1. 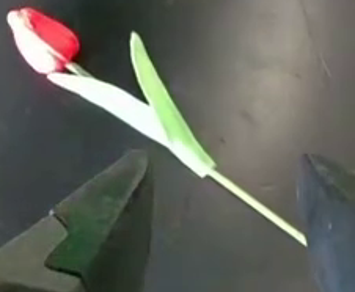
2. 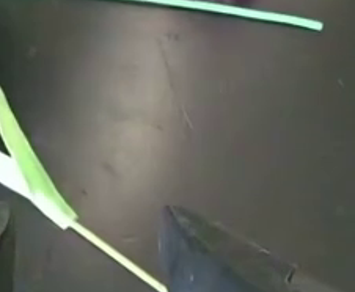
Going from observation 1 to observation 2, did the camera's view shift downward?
no
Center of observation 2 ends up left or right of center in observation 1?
right
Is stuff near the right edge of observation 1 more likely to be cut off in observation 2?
no
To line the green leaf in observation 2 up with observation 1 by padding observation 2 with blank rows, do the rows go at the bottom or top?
bottom
